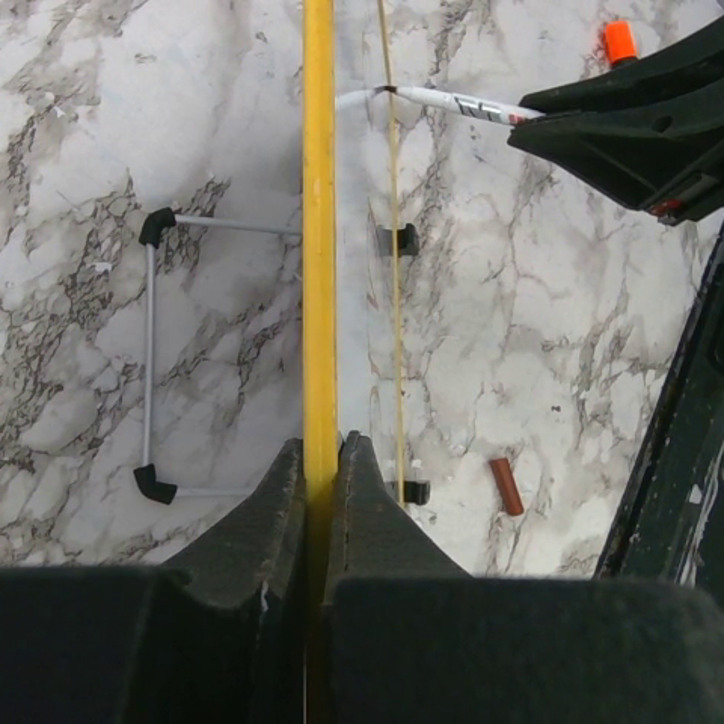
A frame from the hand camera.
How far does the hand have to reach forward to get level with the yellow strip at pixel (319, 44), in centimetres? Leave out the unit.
5.0
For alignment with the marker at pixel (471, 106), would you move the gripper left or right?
right
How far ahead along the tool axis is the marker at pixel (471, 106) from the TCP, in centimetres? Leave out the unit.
24.4
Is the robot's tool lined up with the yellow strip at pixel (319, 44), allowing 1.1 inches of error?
nope
